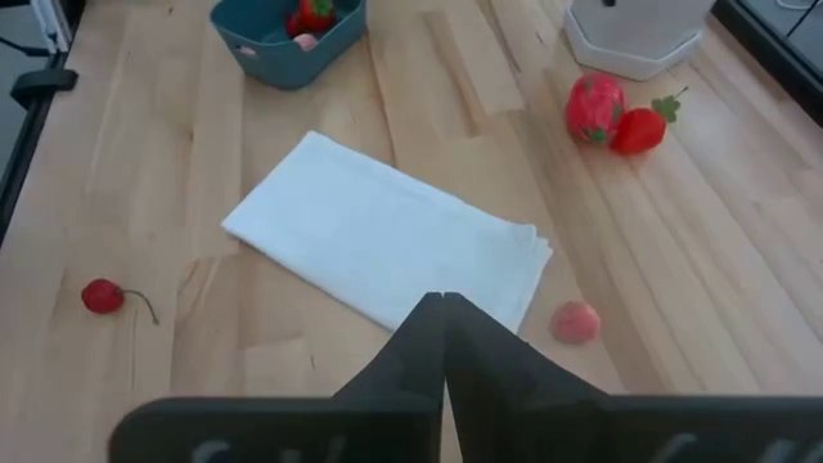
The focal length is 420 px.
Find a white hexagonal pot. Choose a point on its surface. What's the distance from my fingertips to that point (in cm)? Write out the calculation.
Where the fingertips would meet: pixel (449, 305), depth ≈ 10.9 cm
White hexagonal pot: pixel (637, 32), depth ≈ 38.2 cm
Forward = object depth - fingertip depth = 38.2 - 10.9 = 27.3 cm
Right of the fingertips ≈ 20.0 cm
Down from the fingertips ≈ -20.4 cm
Total distance = sqrt(forward^2 + right^2 + down^2) = sqrt(27.3^2 + 20.0^2 + (-20.4)^2) = 39.5 cm
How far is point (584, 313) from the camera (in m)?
0.273
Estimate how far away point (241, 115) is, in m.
0.407
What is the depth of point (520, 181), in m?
0.356
